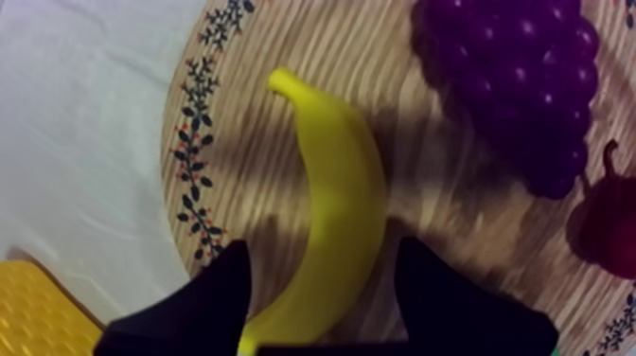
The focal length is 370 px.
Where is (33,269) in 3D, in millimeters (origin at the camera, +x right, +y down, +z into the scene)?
(-281, 88, 274)

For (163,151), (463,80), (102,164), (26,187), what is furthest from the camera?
(26,187)

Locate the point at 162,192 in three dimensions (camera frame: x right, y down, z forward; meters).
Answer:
(-0.101, 0.008, 0.223)

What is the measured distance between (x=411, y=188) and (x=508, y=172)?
53 mm

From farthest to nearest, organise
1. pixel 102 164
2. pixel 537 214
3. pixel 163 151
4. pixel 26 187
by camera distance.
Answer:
pixel 26 187, pixel 102 164, pixel 163 151, pixel 537 214

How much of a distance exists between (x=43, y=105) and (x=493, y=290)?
36.4cm

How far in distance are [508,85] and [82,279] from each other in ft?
1.115

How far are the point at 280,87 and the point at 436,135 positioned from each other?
8.2cm

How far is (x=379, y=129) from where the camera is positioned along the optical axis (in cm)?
18.5

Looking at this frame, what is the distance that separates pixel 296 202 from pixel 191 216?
0.064 meters

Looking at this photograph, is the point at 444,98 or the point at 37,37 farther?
the point at 37,37

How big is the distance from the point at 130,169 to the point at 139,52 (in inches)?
3.15

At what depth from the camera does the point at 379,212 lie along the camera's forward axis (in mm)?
164

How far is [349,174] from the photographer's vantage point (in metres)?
0.159

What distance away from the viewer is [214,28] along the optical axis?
18.7 cm

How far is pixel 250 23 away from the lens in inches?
7.26

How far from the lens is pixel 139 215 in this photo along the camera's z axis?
232 millimetres

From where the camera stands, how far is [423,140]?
0.593ft

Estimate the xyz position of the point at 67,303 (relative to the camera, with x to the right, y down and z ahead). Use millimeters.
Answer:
(-232, 114, 268)

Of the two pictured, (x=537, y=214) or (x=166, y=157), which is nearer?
(x=537, y=214)

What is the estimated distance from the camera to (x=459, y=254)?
184mm

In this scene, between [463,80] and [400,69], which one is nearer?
[463,80]

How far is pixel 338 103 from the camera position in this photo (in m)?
0.167
